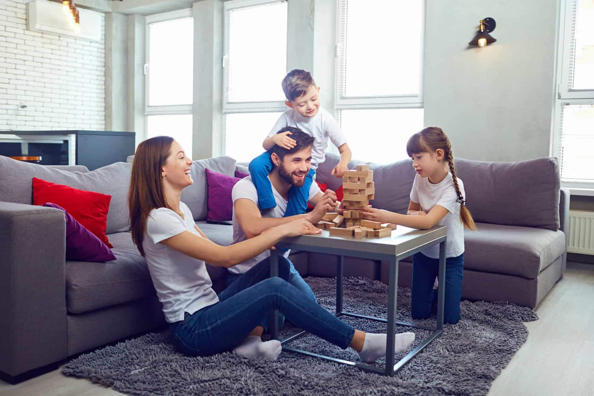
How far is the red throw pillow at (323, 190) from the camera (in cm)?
395.9
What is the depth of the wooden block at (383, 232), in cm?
202.3
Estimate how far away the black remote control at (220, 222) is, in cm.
357.4
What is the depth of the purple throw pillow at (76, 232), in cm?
222.5
